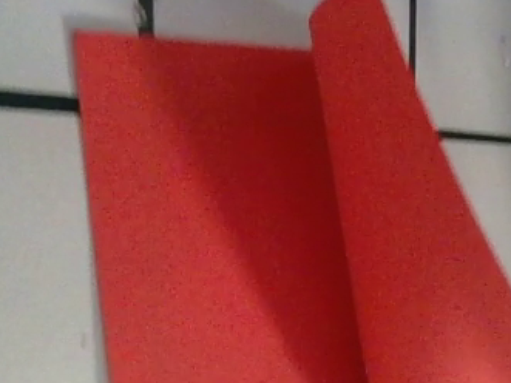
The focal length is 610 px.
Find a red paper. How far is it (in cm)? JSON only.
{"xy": [303, 286], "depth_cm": 17.5}
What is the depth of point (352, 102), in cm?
14.6
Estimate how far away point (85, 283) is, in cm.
13.1
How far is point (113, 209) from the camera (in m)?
0.134
